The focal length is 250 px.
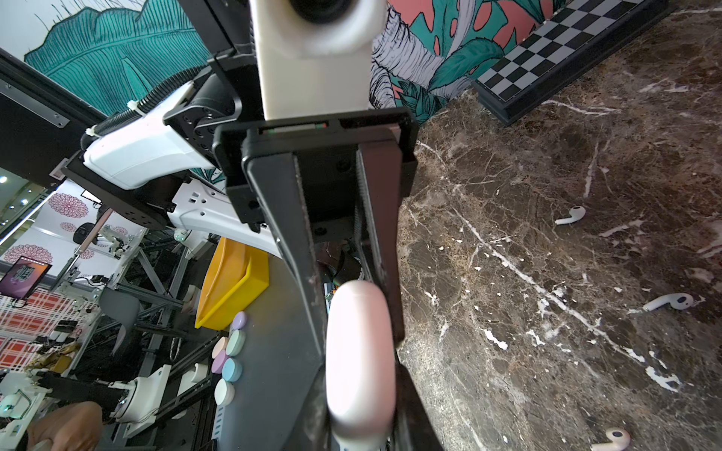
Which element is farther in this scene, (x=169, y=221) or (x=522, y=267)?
(x=169, y=221)

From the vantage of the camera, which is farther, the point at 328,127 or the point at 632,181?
the point at 632,181

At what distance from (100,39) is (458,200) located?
0.698 metres

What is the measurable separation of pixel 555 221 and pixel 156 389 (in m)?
1.080

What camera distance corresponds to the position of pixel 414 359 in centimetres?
37.3

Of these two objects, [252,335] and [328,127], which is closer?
[328,127]

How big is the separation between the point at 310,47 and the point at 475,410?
0.370m

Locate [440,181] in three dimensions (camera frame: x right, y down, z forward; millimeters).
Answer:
(162, -95, 498)

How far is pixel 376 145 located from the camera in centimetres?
11.8

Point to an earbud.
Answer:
(611, 437)

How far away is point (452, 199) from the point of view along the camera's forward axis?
0.460 meters

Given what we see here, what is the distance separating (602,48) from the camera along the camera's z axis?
391mm

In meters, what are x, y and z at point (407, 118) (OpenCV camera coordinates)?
(0.026, -0.057, 0.133)

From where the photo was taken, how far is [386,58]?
1.816ft

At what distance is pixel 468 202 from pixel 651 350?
26.6cm

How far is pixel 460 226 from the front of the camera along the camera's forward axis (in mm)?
426

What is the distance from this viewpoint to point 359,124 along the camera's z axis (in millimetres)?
130

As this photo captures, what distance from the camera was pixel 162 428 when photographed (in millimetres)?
737
